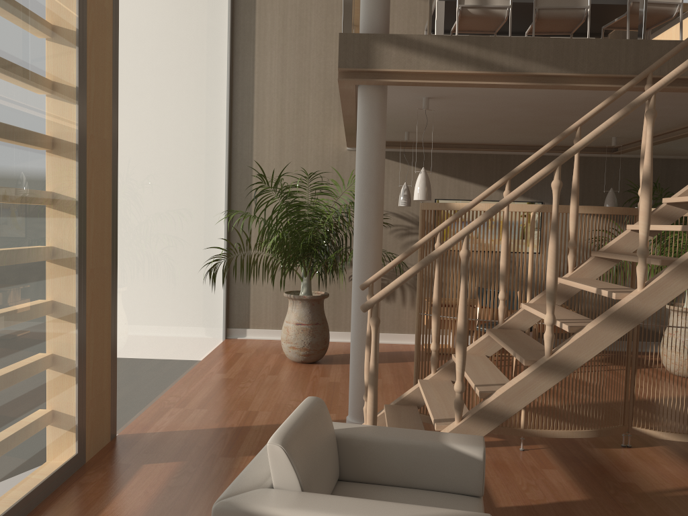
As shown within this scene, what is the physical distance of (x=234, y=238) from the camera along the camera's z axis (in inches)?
291

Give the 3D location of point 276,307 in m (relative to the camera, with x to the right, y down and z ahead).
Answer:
(-0.84, 0.62, 7.44)

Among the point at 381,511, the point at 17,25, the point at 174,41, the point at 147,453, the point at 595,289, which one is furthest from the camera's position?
the point at 174,41

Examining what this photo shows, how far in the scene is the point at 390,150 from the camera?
286 inches

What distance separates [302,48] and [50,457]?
5.54m

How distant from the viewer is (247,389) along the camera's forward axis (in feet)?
17.2

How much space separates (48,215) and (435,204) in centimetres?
238

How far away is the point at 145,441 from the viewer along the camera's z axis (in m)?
3.95

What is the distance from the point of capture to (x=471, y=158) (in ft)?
23.9

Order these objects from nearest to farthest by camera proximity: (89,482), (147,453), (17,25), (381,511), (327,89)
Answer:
(381,511), (17,25), (89,482), (147,453), (327,89)

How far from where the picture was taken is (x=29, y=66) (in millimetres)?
2856

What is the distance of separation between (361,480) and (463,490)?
42cm

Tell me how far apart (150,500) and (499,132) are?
4834mm

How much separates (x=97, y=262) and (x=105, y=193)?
0.44m

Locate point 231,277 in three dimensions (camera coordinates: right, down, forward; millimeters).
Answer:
(-1403, 247, 7431)

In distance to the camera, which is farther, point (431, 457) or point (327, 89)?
point (327, 89)

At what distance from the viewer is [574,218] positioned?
3.72 m

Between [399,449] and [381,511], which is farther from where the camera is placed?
[399,449]

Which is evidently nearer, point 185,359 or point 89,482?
point 89,482

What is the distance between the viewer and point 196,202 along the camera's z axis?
5925mm

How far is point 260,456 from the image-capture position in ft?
7.54

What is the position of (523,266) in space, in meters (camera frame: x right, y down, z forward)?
(2.21, 0.10, 7.34)

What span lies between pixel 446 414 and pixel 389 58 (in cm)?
222
